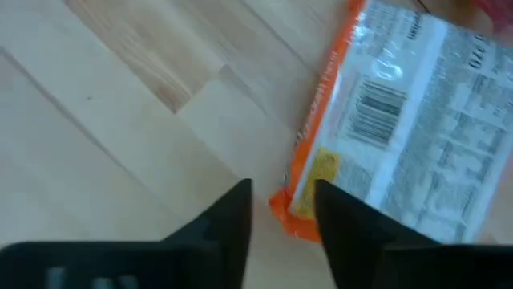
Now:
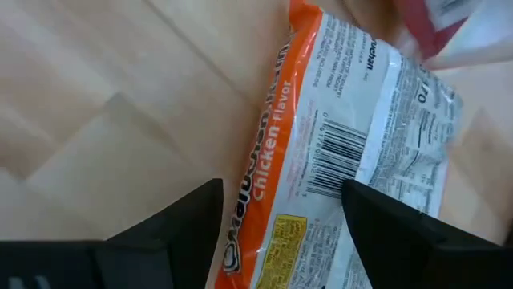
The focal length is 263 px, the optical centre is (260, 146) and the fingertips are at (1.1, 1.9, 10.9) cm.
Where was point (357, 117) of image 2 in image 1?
[397, 79]
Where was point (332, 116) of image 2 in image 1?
[371, 78]
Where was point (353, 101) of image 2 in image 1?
[392, 66]
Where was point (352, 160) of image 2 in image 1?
[390, 114]
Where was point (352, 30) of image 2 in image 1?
[395, 9]
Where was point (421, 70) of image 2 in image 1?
[477, 39]
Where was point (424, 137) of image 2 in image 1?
[477, 100]
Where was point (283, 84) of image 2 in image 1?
[332, 54]
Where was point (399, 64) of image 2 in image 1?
[446, 33]
